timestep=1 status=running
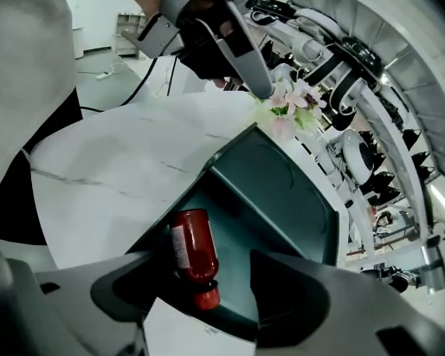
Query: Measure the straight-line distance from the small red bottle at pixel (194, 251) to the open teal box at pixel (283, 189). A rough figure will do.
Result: 15 cm
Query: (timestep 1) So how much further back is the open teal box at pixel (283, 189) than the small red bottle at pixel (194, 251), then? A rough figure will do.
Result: 7 cm
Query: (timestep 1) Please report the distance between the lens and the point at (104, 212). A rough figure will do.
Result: 12 cm
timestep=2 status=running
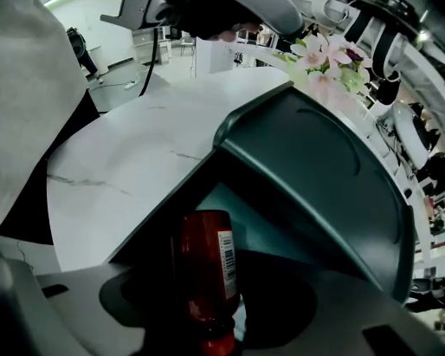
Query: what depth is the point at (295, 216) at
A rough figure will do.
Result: 9 cm
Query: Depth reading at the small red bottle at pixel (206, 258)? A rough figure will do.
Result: 7 cm
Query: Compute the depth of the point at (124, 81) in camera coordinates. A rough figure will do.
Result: 133 cm
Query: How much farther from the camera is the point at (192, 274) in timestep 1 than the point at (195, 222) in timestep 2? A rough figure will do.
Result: 3 cm
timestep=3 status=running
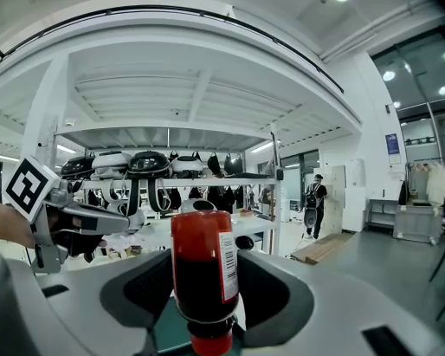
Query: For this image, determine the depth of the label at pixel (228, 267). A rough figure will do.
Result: 8 cm
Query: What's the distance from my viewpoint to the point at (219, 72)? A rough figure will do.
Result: 160 cm
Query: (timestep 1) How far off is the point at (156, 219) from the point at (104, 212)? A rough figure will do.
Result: 7 cm
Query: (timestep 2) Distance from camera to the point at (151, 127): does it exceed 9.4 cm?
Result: yes
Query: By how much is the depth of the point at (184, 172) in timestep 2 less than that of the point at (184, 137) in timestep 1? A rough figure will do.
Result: 10 cm
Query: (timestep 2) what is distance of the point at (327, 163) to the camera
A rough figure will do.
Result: 10 cm
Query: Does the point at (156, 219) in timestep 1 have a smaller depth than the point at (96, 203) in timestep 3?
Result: yes
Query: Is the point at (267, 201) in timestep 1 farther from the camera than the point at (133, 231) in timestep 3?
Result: no
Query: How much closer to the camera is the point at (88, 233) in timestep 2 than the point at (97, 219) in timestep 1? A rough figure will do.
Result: 2 cm
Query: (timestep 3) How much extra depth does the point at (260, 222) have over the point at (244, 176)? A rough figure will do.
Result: 18 cm
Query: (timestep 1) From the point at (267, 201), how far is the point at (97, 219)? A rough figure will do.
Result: 22 cm
